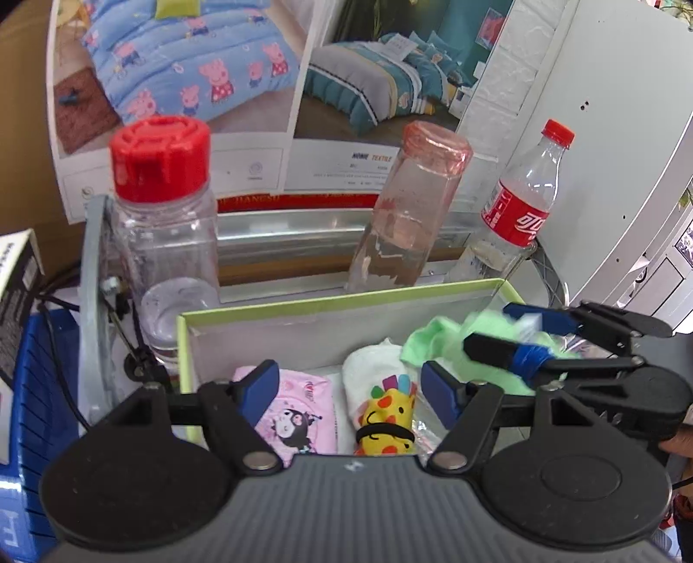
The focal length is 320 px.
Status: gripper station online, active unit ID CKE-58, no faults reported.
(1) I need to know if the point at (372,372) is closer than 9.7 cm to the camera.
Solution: Nope.
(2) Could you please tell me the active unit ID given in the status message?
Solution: The active unit ID is CKE-58.
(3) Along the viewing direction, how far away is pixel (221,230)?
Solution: 22.7 cm.
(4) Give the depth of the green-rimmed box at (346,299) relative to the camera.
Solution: 21.6 cm.
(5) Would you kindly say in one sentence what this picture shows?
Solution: The picture shows robotic-style grippers at an open box of soft-looking items, with several bottles standing behind it.
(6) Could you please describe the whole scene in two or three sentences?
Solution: A black gripper with blue parts is positioned over an open box with a green rim, which holds a pink item with a cartoon animal on it and a pale item with a yellow cartoon figure, while a second gripper on the right is by a light green cloth. Behind the box stand a clear bottle with a red lid, a pinkish bottle and a bottle with a red label. Printed pictures of bedding are visible in the background.
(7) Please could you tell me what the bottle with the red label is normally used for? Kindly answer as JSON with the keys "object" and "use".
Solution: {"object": "bottle with a red label", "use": "holding a drink"}
